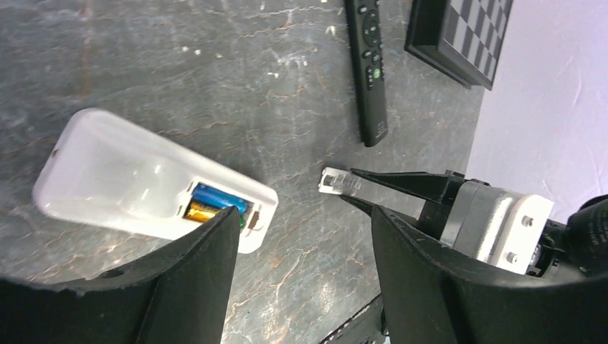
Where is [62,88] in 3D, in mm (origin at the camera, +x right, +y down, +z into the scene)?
(-104, -36, 129)

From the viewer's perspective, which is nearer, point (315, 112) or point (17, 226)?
point (17, 226)

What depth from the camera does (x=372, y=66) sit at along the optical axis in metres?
0.283

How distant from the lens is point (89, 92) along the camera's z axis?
137mm

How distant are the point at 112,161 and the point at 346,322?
0.366m

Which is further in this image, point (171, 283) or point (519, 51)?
point (519, 51)

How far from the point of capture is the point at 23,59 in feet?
0.389

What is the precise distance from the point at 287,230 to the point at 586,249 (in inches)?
8.04

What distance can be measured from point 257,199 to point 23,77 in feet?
0.411

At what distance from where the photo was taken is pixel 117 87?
14.4 cm

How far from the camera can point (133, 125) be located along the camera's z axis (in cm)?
14.1

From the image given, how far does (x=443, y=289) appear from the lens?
0.069 meters

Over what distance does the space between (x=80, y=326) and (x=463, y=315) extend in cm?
6.8

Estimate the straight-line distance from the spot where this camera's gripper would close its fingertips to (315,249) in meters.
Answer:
0.169

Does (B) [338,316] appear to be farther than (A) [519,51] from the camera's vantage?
No

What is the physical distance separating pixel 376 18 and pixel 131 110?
0.212 meters

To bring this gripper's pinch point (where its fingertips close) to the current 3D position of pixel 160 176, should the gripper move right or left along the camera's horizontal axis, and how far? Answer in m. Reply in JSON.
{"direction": "left", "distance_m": 0.070}

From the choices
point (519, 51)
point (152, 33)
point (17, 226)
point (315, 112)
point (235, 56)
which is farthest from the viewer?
point (519, 51)

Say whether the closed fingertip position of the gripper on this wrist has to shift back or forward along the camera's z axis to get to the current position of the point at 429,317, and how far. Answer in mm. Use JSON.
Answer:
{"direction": "back", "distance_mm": 72}

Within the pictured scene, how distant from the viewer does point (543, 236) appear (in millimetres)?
212

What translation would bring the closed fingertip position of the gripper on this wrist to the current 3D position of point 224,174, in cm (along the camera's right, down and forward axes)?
(-4.8, -1.8, 3.4)

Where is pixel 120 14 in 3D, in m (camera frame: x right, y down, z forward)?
(-0.085, -0.072, 0.139)

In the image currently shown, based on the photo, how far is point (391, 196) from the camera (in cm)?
42.2

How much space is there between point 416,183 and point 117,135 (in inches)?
8.06

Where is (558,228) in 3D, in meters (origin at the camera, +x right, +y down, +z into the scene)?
(0.175, 0.039, 0.215)

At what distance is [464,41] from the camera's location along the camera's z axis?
1.276ft

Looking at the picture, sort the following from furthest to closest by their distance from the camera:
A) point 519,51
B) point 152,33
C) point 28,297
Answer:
point 519,51, point 152,33, point 28,297
